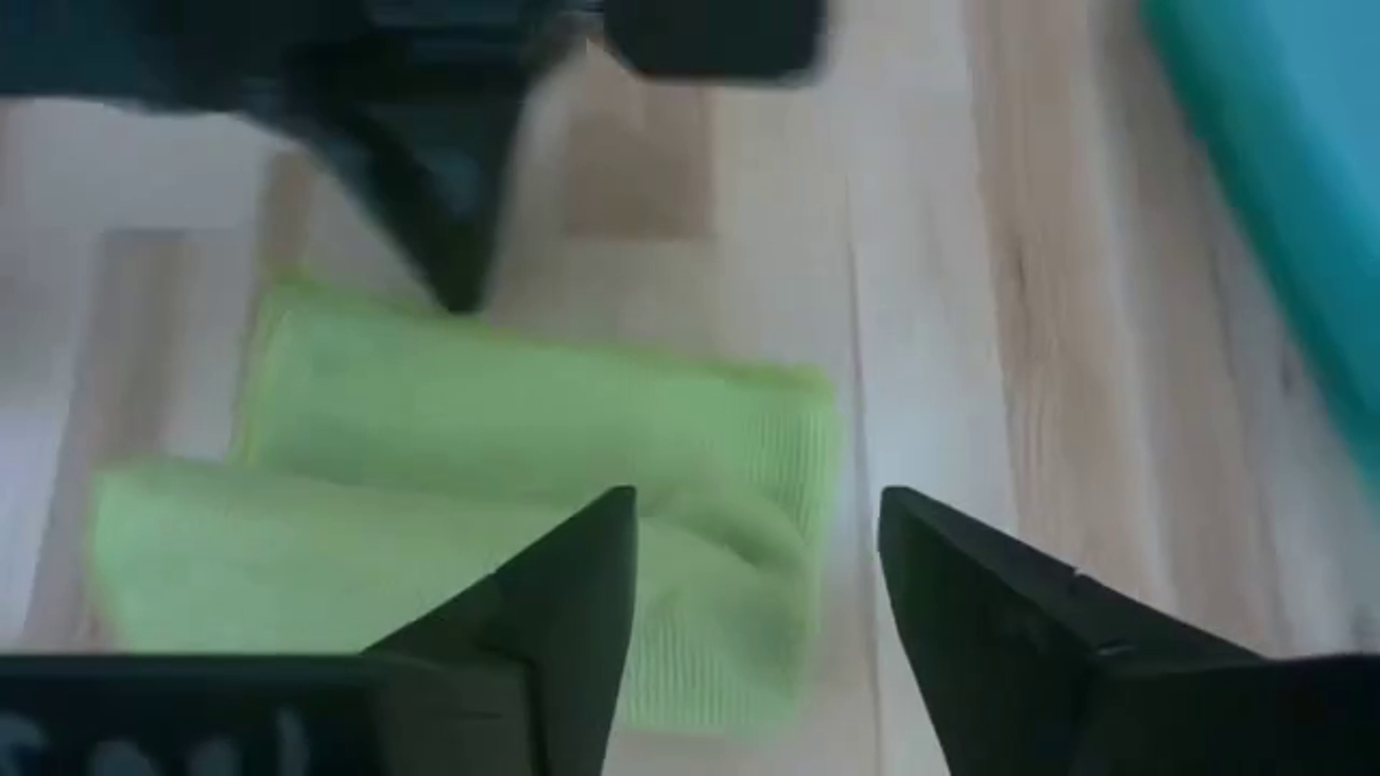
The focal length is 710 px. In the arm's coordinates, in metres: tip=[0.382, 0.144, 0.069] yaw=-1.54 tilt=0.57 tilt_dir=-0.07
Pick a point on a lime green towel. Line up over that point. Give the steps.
Lime green towel: pixel (462, 427)
Going straight down, the gripper lands at: (712, 523)
Error right in the picture ≈ -0.067 m
Error up in the picture ≈ 0.025 m
Picture right, in the arm's axes = (cos(yaw), sin(yaw)) = (cos(-1.54), sin(-1.54)) = (0.031, -1.000)
Picture up, in the arm's axes = (-sin(yaw), cos(yaw)) = (1.000, 0.031)
Move = error right × picture right + error up × picture up = -0.067 × (0.031, -1.000) + 0.025 × (1.000, 0.031) = (0.023, 0.068) m
Target = tip + move = (0.382, 0.144) + (0.023, 0.068) = (0.405, 0.212) m
Distance to move = √(0.023² + 0.068²) = 0.072 m
Lined up before the move (within 0.02 m)? 0.072 ≥ 0.02, so no
